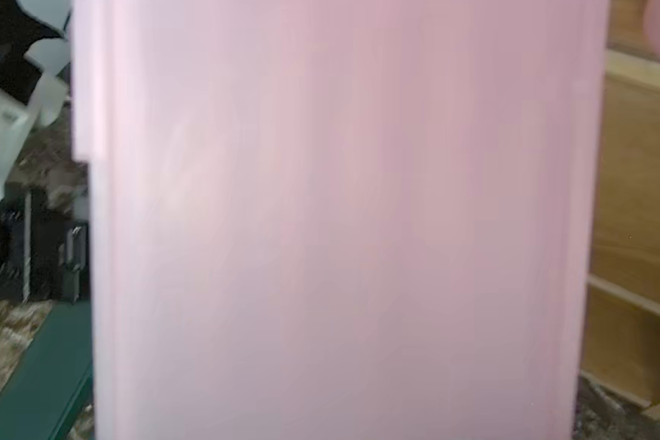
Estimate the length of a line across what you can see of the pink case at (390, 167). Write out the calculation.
Real size ≈ 6.5 cm
Edges: (78, 151), (593, 178)
Apparent size = √((593 − 78)² + (178 − 151)²) = 516 px
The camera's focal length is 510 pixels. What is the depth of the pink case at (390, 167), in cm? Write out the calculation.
Depth = focal length × real size / apparent size = 510 × 6.5 / 516 = 6.4 cm
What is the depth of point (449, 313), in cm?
6.6
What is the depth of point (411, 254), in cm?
6.4
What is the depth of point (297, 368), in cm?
6.7
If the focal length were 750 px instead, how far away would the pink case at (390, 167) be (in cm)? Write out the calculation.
Depth = focal length × real size / apparent size = 750 × 6.5 / 516 = 9.4 cm
